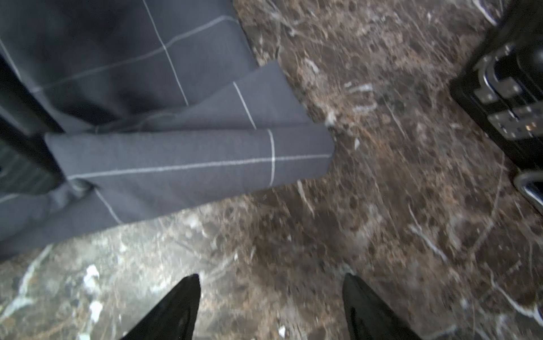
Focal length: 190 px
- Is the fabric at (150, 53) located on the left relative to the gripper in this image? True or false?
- true
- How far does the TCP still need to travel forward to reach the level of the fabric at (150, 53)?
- 104 millimeters
